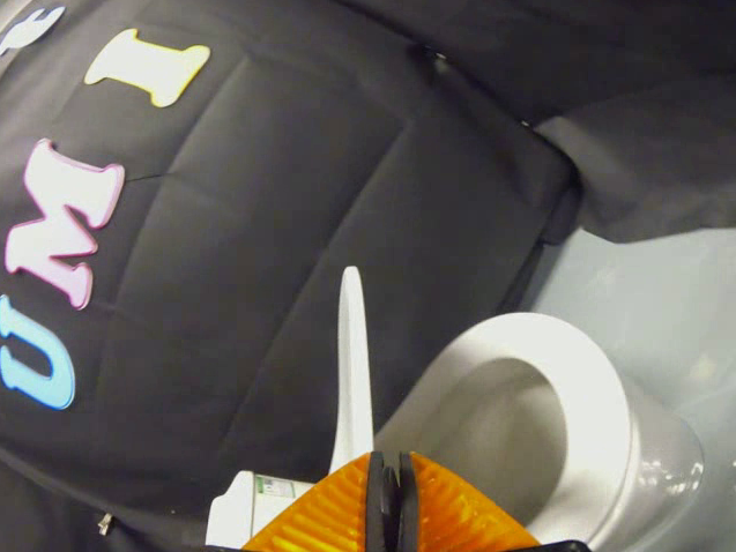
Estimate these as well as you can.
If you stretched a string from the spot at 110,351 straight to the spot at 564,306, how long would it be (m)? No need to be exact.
Roughly 1.01 meters.
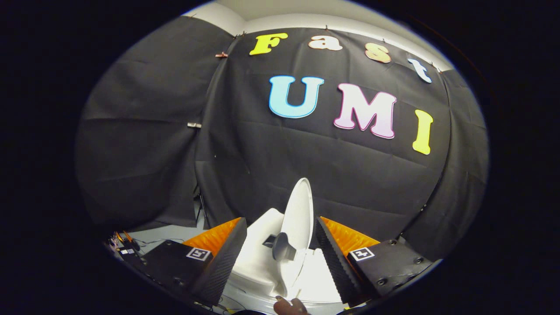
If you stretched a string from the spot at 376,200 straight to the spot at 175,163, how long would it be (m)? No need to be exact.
Roughly 1.32 meters.
